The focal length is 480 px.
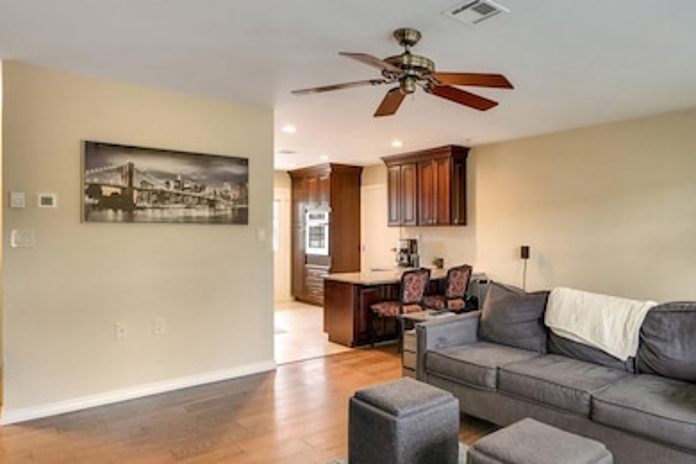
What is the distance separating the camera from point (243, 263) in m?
4.84

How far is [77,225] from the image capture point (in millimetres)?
4117

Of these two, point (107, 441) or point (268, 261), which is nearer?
point (107, 441)

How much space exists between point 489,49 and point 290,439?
2.87 metres

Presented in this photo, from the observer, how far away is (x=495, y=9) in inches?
101

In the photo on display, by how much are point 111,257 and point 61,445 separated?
1427 millimetres

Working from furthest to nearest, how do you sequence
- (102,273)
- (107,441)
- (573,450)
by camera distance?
1. (102,273)
2. (107,441)
3. (573,450)

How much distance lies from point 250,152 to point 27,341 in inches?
90.0

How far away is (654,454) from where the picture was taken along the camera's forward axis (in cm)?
218

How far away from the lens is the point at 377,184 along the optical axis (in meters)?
8.44

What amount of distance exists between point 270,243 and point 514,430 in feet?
11.0

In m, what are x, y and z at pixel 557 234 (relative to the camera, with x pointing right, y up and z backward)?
(2.49, -0.03, -5.39)

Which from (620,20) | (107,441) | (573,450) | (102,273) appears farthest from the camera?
(102,273)

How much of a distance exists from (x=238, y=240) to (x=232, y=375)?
4.16 ft

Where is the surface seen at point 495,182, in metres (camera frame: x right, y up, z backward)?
(1.98, 0.65, -6.20)

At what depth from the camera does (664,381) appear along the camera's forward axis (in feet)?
8.44

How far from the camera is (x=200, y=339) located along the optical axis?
4605mm

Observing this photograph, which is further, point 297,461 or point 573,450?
point 297,461

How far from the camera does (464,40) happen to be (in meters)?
2.97

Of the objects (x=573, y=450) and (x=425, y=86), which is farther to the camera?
(x=425, y=86)

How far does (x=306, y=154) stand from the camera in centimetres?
754

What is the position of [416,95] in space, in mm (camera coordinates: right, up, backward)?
(635, 1199, -4265)

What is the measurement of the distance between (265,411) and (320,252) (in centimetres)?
511
